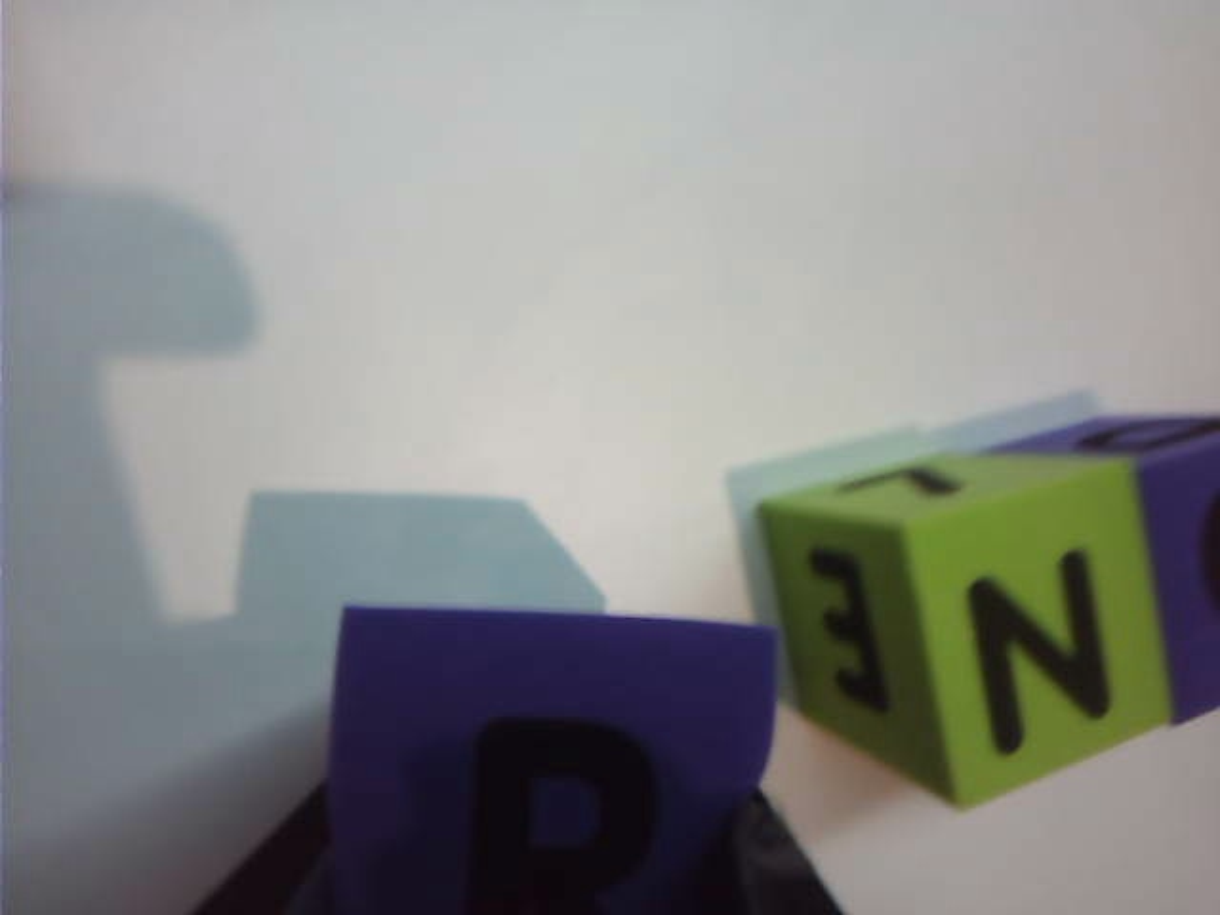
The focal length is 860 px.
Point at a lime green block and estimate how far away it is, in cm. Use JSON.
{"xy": [967, 605], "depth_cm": 14.6}
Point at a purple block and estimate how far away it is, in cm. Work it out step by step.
Position in the image: (637, 723)
Edge pixels: (330, 761), (765, 761)
Apparent size = 765 - 330 = 435 px
Real size: about 4.6 cm
Distance = focal length * real size / apparent size = 860 * 4.6 / 435 = 9.1 cm
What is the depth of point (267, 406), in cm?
15.6
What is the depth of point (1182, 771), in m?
0.232
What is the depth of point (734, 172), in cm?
18.6
